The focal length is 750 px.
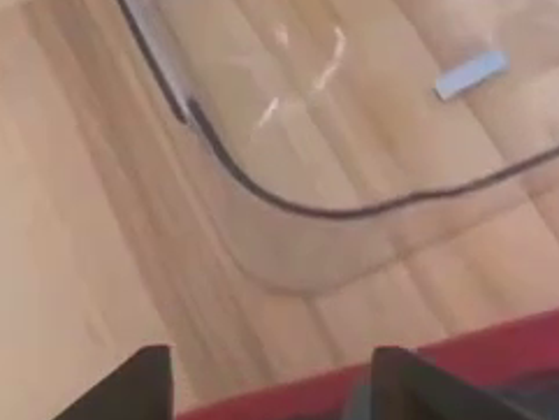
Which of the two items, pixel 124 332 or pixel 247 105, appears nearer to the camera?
pixel 124 332

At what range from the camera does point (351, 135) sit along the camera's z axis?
29.8 centimetres

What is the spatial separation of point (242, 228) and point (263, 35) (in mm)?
84

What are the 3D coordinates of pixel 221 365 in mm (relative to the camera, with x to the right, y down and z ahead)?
(-21, 55, 261)

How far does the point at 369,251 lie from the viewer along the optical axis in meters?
0.28

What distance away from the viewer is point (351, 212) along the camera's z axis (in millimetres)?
287

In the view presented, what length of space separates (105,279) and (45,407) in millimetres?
50

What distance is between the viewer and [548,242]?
0.944 ft

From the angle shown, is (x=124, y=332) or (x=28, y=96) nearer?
(x=124, y=332)

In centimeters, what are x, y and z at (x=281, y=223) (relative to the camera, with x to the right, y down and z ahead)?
(0.0, 0.5, 28.2)

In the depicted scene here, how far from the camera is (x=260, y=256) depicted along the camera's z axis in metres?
0.28

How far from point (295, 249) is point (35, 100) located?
118 mm

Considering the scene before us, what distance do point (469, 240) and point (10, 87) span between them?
188mm

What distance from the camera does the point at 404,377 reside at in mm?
94

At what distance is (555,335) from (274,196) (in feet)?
0.36

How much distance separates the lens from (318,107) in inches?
11.87

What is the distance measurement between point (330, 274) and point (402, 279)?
26 mm

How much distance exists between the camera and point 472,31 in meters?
0.32

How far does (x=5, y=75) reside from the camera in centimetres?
29.7

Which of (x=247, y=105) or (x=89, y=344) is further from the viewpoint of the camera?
(x=247, y=105)

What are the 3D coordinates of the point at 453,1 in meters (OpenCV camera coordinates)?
(0.071, -0.087, 0.325)
